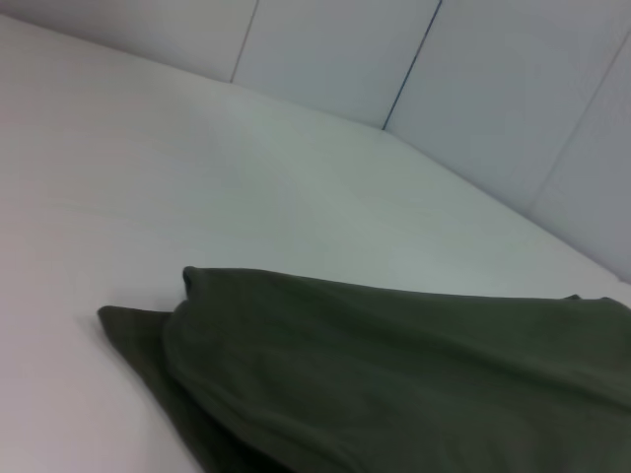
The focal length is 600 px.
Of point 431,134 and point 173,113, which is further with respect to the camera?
point 431,134

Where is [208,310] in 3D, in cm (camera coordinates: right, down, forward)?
(-5.1, 3.6, 30.3)

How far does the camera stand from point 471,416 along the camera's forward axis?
349 mm

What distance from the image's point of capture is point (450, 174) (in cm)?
111.4

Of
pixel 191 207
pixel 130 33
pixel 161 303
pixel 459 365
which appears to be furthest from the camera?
pixel 130 33

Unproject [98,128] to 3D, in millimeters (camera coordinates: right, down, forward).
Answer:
(-194, -103, 557)

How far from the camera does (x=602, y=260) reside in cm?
93.7

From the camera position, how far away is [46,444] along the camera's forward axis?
0.708 ft

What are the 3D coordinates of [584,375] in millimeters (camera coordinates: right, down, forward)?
(209, 103, 461)

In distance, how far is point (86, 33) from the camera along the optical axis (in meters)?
0.881

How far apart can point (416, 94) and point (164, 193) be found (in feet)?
2.886

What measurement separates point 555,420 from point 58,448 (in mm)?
302

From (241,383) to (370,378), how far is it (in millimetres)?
89

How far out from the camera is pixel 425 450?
11.76 inches

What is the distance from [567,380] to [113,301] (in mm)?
324

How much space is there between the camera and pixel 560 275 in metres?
0.765

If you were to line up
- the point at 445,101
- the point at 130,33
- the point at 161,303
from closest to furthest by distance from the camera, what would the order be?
the point at 161,303
the point at 130,33
the point at 445,101

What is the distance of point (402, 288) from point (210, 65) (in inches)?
25.86

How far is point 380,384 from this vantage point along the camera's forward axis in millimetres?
332

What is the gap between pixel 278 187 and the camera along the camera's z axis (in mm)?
613

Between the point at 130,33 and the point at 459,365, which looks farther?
the point at 130,33

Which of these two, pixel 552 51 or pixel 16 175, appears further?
pixel 552 51

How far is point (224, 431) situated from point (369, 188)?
0.546m
